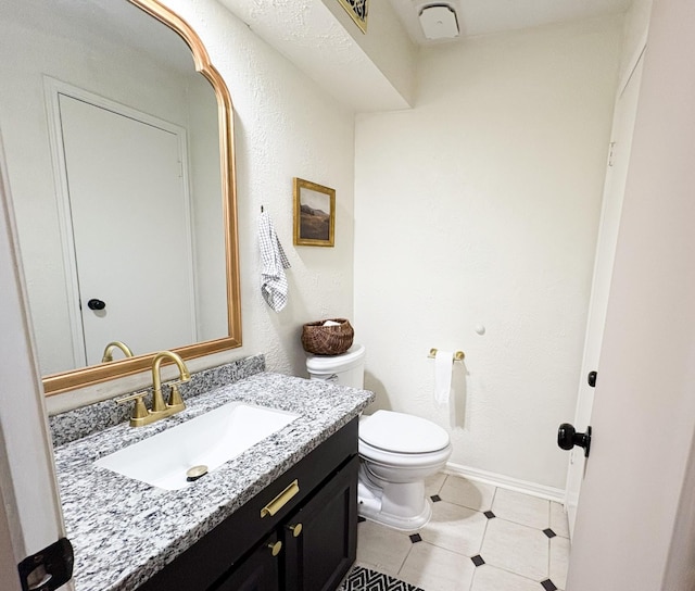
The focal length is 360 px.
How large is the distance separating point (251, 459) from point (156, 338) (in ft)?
1.80

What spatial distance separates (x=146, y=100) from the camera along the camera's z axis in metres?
1.11

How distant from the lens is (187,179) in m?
1.25

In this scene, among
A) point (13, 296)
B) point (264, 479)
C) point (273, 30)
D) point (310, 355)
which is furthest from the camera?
point (310, 355)

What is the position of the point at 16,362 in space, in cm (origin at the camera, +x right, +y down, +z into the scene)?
(-31, 6, 34)

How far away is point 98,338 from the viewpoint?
40.2 inches

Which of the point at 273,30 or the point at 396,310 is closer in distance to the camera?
the point at 273,30

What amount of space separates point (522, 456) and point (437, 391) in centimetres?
60

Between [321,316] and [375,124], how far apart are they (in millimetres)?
1184

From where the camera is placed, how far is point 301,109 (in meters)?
1.70

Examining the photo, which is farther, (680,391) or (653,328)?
(653,328)

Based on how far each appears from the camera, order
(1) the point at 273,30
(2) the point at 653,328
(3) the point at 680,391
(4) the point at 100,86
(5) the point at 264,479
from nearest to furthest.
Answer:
1. (3) the point at 680,391
2. (2) the point at 653,328
3. (5) the point at 264,479
4. (4) the point at 100,86
5. (1) the point at 273,30

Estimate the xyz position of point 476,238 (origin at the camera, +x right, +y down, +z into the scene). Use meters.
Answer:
(0.71, -0.32, 1.99)

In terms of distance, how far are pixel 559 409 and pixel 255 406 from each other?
63.8 inches

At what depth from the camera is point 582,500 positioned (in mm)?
901

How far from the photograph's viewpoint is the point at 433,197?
2057mm

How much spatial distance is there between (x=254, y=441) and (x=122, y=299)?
60cm

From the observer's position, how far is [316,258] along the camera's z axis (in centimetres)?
193

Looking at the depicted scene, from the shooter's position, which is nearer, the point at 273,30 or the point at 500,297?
the point at 273,30

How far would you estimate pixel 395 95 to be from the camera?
1.86 meters

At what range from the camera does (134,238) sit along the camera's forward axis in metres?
1.11

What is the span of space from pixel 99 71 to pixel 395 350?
1.89 m

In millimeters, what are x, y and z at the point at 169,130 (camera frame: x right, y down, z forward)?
(-587, -544, 1190)
